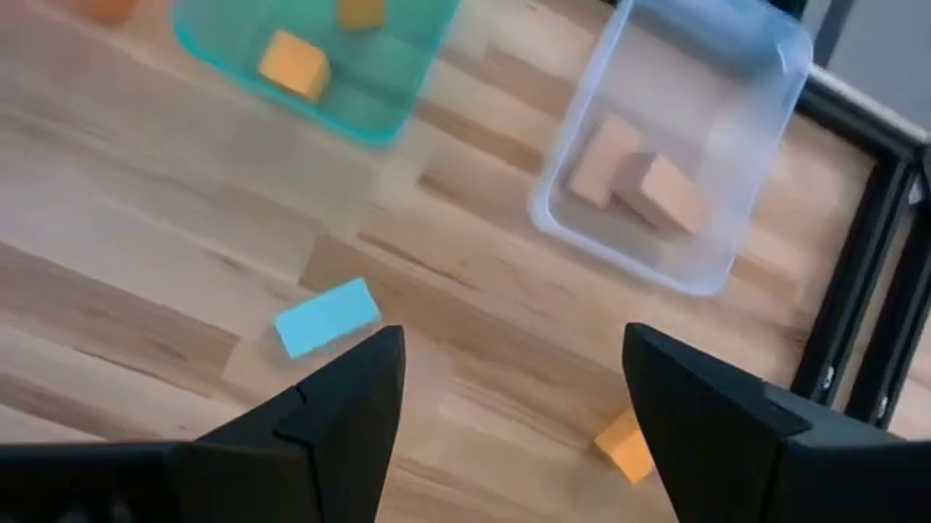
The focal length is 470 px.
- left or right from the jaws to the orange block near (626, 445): right
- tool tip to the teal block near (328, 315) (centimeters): 22
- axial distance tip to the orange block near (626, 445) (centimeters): 16
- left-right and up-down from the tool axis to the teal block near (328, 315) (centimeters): left by 10, then down by 8
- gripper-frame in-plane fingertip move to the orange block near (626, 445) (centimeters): right by 9, then down by 17
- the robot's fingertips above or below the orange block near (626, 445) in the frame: above
